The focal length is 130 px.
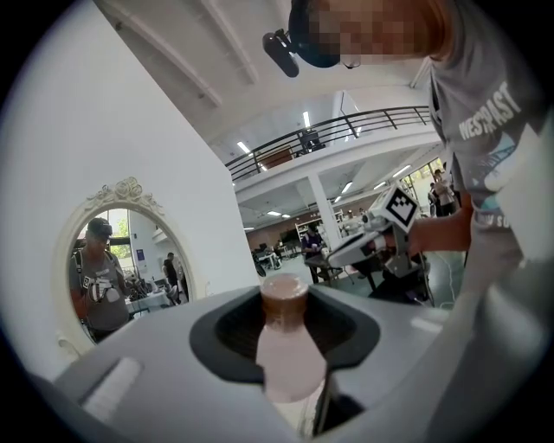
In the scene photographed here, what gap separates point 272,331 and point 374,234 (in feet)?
0.69

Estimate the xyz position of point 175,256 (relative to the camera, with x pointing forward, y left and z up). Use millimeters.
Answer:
(485, 467, -160)

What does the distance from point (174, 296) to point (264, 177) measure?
283.3 centimetres

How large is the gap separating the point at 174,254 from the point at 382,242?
0.72m

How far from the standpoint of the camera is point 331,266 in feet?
0.75

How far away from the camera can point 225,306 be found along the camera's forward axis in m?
0.07

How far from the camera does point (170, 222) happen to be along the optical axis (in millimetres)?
518

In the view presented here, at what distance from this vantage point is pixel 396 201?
0.591 ft

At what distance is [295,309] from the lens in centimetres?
9.1

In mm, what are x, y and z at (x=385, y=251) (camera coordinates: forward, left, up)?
(197, -194, -56)

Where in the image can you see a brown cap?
(285,294)

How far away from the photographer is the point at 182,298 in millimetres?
460

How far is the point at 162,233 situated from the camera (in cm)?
45.9

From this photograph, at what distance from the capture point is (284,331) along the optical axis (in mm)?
96

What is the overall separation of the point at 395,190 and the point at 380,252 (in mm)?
114
